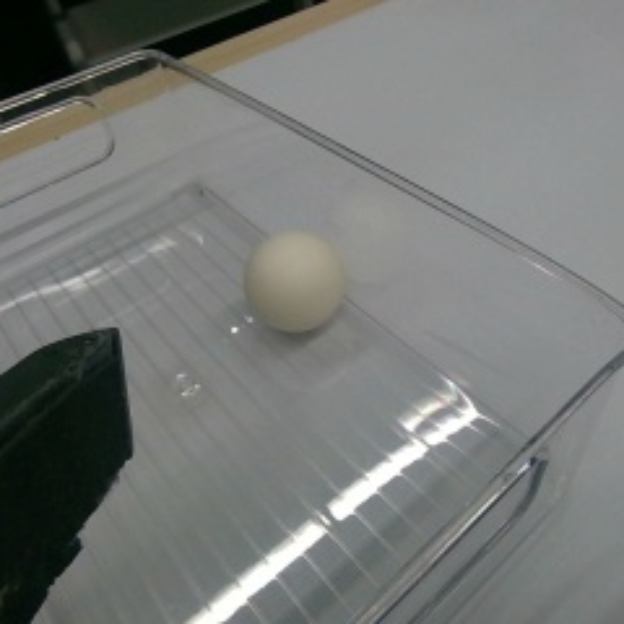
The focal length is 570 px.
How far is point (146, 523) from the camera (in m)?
0.195
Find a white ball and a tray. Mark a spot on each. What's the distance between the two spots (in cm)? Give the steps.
White ball: pixel (295, 279), depth ≈ 22.1 cm
Tray: pixel (347, 469), depth ≈ 20.3 cm
Offset in the image plane ≈ 7.2 cm
Depth offset = 22.1 - 20.3 = 1.8 cm
Distance = √(offset in the image plane² + depth offset²) = √(7.2² + 1.8²) = 7.4 cm
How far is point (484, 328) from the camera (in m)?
0.244
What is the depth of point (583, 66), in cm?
39.7
